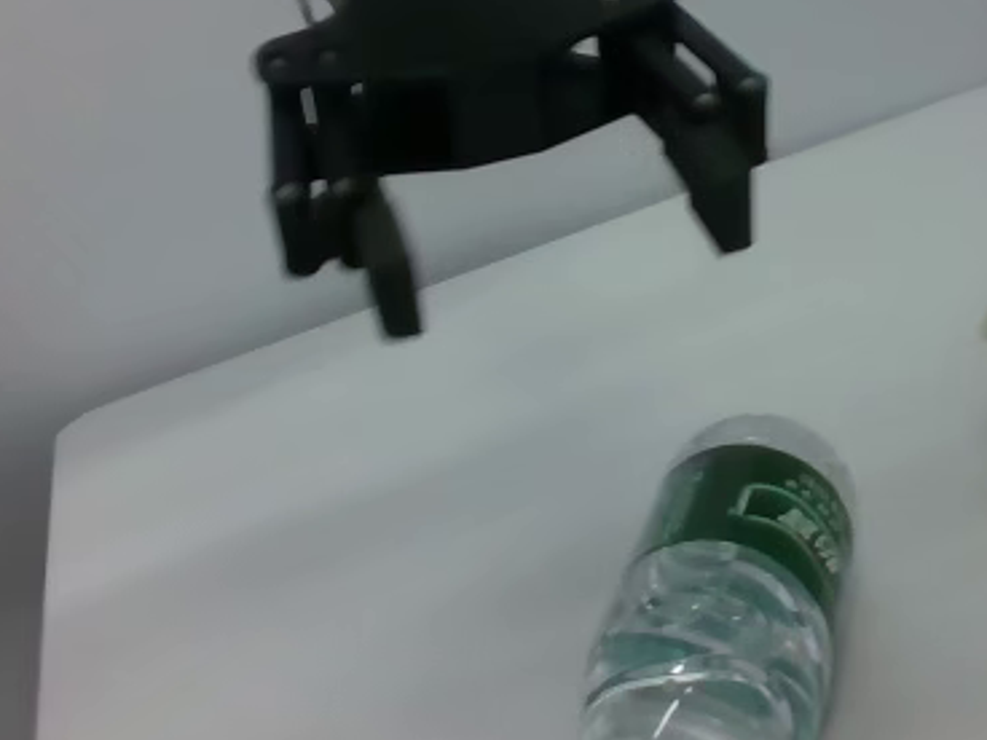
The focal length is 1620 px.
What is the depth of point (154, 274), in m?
0.900
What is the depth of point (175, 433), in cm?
81.6
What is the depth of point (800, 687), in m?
0.403
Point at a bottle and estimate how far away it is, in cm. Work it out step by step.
Location: (712, 658)
Endpoints: (598, 638), (829, 674)
Size in the image = √((829 − 598)² + (674 − 638)²) = 234 px
Actual size ≈ 6.0 cm
Distance from the camera = focal length × actual size ÷ size in the image = 1620 × 6.0 ÷ 234 = 41.5 cm
